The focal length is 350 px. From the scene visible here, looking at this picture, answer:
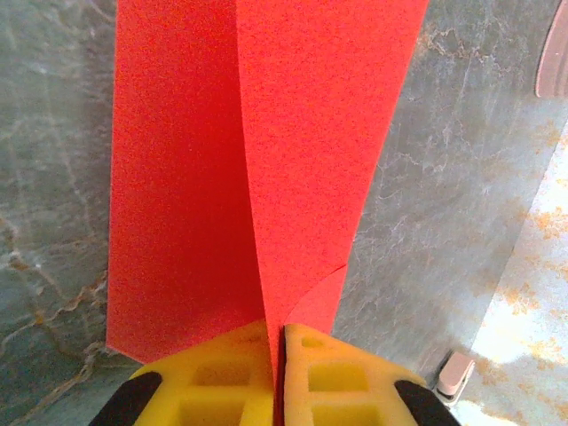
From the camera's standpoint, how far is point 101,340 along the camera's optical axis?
0.08 m

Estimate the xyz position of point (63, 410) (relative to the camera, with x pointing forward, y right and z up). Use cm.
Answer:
(7.7, -4.8, -4.4)

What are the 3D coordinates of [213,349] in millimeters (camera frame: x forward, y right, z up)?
(77, -15, -30)

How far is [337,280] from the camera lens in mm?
143

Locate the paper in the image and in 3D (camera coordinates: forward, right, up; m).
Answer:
[301, 133], at (0.097, 0.006, 0.022)

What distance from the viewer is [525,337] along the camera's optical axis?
23.10 inches

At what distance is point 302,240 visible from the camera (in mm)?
113

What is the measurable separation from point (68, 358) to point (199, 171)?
0.05 metres

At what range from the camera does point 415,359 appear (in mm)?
313

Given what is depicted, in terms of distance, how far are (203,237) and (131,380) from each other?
3.2 cm

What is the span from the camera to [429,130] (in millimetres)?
171

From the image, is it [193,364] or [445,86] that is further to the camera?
[445,86]

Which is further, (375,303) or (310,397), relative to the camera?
(375,303)

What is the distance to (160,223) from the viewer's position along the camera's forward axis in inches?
2.90

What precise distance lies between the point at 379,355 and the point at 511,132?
0.22 metres

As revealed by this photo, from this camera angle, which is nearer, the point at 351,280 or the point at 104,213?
the point at 104,213

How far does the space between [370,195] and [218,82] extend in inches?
3.73

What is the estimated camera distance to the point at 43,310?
67 millimetres
